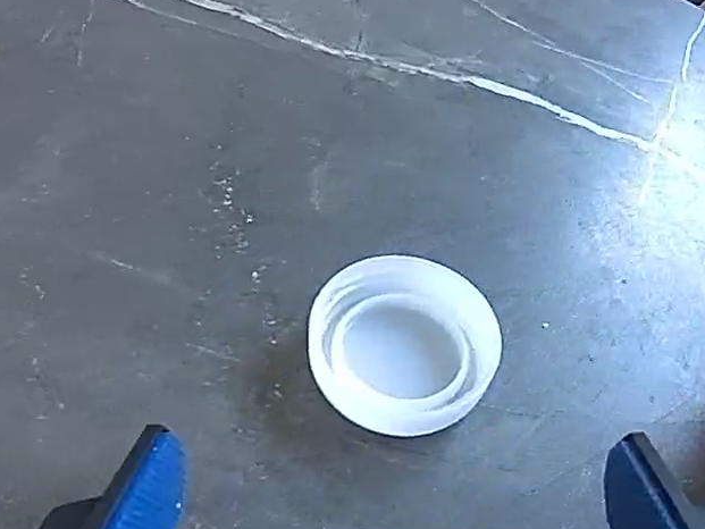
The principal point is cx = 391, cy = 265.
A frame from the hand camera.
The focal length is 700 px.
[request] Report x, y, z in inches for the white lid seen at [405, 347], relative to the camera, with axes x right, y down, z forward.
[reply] (0.1, 0.8, 5.9)
